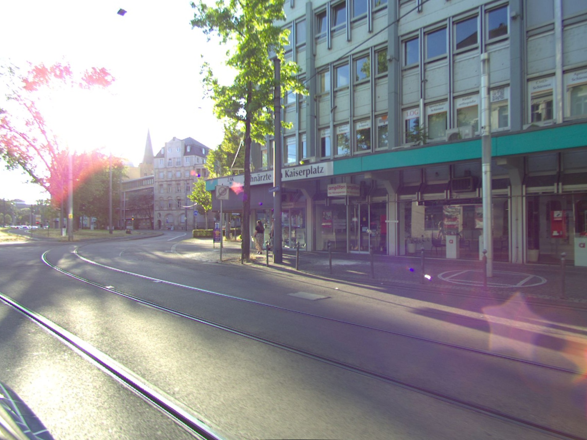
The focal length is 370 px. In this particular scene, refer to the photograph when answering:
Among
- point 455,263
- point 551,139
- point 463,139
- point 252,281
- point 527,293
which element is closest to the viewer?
point 527,293

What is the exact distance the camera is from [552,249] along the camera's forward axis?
14.1 metres

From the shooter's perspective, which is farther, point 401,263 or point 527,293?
point 401,263

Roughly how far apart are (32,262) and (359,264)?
16.8 metres

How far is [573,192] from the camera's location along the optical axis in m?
11.2

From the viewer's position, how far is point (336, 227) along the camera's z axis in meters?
20.0

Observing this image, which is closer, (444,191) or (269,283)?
(269,283)

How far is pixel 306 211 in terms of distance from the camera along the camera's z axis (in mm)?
18585

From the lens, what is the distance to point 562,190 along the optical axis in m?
11.4

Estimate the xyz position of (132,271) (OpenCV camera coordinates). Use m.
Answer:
(-6.29, 1.97, 14.47)

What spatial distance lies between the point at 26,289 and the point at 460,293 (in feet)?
36.3

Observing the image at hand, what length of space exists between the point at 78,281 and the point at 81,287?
1.76m

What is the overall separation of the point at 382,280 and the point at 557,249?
7593mm

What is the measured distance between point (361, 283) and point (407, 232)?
584 cm

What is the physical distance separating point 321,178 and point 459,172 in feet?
17.6

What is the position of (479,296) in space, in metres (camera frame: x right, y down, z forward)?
(4.44, 1.77, 8.64)

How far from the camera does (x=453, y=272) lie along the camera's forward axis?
12.5 meters

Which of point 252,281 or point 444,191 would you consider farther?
point 444,191

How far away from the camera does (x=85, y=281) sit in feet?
37.9

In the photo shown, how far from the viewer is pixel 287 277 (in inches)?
492

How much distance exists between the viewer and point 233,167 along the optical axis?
3430cm

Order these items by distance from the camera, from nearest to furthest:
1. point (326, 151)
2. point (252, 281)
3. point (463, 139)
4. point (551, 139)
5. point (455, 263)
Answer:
point (551, 139), point (252, 281), point (463, 139), point (455, 263), point (326, 151)

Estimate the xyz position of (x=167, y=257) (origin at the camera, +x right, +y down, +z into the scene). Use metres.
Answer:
(-8.01, 2.32, 23.46)
